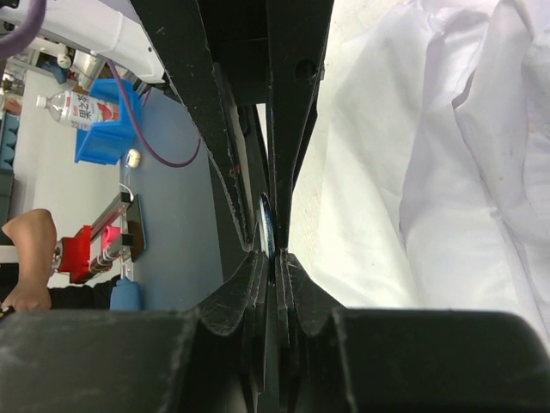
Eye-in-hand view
Find out if pixel (196, 298) is farther than 1000 millimetres from the camera
No
From the camera's point of view, is pixel (105, 295) or pixel (294, 157) farther away?
Pixel (105, 295)
I'd like the distance from the camera to pixel (354, 29). No need to be exact.
Approximately 425 millimetres
